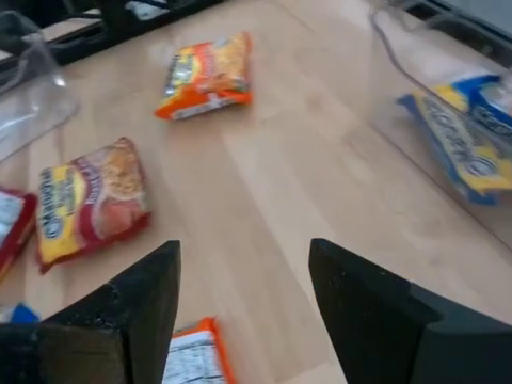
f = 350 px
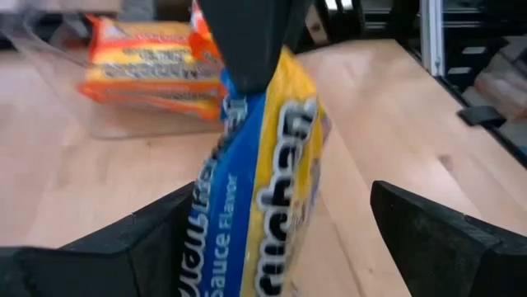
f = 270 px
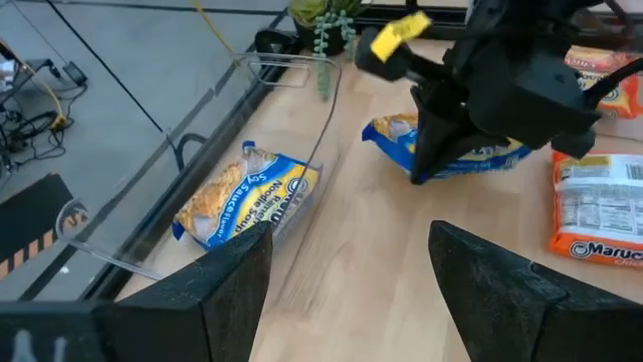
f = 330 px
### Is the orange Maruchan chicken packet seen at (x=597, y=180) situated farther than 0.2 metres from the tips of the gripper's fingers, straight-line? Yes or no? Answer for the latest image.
yes

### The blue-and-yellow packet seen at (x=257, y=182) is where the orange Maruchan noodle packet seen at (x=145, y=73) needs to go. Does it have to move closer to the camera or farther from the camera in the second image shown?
closer

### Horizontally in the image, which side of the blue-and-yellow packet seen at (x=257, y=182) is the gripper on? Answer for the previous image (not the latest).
right

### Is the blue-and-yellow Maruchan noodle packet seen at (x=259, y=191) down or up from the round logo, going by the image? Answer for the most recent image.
up

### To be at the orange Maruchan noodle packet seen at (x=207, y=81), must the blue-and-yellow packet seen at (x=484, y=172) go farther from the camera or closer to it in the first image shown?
farther

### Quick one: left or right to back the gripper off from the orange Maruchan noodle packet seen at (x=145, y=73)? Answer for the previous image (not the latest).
right

